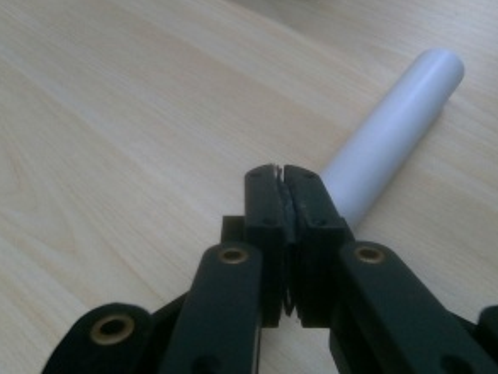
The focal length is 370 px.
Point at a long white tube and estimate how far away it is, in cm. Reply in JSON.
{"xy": [357, 174], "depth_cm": 15.1}
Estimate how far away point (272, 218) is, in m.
0.078
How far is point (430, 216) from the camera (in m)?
0.163
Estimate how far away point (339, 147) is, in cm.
18.4
